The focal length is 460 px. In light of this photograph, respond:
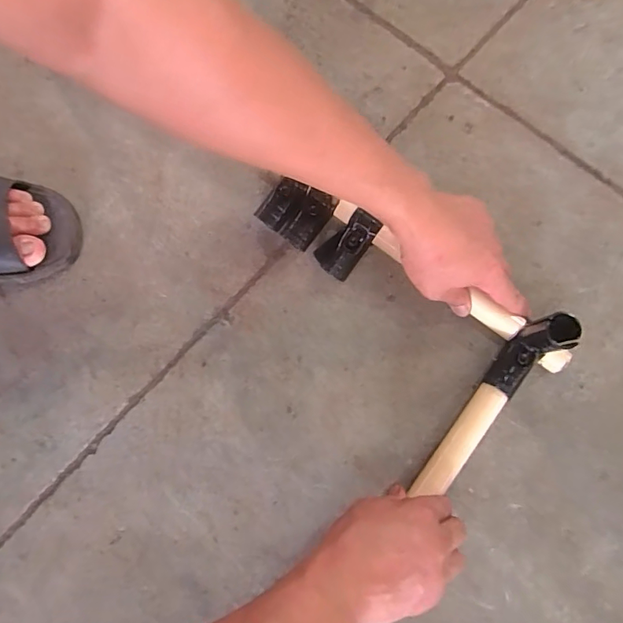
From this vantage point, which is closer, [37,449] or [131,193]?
[37,449]

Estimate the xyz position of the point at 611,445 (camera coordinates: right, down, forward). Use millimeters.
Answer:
(308, 137, 472)

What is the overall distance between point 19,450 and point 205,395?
0.635 feet

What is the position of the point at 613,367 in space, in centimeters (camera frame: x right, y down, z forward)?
(31.8, 5.9, 48.3)

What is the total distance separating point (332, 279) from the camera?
500mm

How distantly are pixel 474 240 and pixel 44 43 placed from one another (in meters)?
0.323

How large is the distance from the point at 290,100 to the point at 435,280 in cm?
19.6

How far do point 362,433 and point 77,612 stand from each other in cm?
31.8

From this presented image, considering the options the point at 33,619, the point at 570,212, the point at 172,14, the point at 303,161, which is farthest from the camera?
the point at 570,212

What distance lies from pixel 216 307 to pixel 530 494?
14.72 inches

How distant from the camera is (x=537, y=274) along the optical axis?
506mm

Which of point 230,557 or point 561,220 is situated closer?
point 230,557

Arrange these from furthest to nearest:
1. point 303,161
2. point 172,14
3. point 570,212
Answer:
point 570,212, point 303,161, point 172,14

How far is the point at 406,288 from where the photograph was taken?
49.3 cm

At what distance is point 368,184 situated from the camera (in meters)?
0.335

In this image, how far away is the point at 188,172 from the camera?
20.59 inches

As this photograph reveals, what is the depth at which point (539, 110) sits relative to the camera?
1.758ft

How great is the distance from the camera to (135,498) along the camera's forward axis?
0.460m

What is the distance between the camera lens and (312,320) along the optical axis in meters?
0.492

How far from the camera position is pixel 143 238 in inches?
20.25

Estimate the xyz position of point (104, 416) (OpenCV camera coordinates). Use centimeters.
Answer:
(-20.9, 10.6, 47.5)

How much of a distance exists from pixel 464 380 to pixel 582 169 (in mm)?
280

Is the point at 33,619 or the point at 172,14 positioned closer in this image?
the point at 172,14
